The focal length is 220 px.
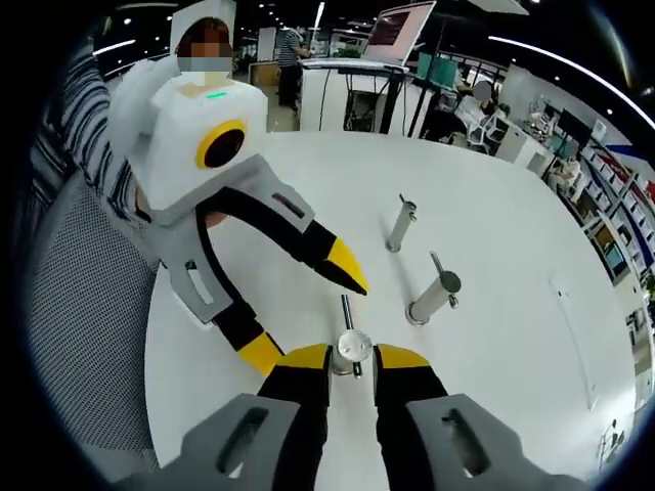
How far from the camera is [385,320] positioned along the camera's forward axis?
18.8 cm

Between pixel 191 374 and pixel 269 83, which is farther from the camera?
pixel 269 83

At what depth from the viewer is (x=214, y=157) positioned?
0.077 m

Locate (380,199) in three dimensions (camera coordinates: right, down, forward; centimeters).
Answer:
(5.6, -7.0, 29.5)

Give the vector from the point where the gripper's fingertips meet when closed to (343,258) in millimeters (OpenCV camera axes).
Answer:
(-2, -56, 29)

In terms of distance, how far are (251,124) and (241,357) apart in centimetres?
16.9

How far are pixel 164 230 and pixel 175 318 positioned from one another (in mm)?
122

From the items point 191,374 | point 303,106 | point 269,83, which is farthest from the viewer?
point 269,83

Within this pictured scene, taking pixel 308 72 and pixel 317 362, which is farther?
pixel 308 72

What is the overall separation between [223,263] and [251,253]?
3.3 cm

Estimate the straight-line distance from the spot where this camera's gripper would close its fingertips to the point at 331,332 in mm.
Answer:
53

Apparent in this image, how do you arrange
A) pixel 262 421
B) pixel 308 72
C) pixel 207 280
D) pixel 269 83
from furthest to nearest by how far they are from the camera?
pixel 269 83 > pixel 308 72 > pixel 207 280 > pixel 262 421

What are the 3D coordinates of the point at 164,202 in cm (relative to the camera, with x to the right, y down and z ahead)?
(-8.2, -2.2, 7.4)

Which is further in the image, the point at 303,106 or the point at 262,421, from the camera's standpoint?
the point at 303,106

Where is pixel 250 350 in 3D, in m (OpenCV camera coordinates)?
(-0.051, 0.057, 0.105)

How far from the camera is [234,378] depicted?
13.8 centimetres

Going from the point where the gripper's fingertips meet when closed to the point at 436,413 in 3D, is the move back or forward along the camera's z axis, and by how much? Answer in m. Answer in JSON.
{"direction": "back", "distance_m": 0.081}

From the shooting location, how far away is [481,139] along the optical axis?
1.808m

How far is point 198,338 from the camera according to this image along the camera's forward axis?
0.499ft

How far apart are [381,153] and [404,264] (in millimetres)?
260

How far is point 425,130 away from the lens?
1843mm

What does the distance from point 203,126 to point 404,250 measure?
228mm

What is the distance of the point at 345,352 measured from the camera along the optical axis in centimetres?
10.9

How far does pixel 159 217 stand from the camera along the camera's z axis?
0.261ft

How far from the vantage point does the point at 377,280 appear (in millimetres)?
214

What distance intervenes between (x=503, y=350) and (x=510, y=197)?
391mm

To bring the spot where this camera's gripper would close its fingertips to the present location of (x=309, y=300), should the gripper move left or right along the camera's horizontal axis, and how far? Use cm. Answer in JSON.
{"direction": "left", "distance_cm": 3.2}
